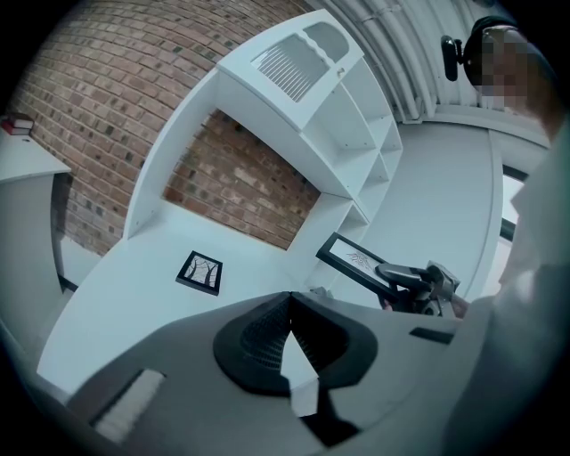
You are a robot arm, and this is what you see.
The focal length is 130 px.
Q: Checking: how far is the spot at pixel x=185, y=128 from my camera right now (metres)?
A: 0.29
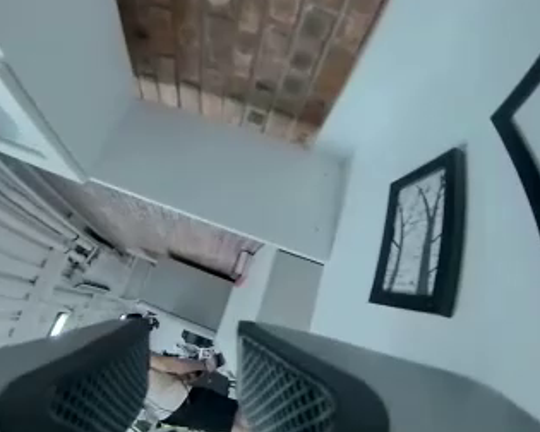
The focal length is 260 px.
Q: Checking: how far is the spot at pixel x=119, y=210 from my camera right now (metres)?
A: 1.65
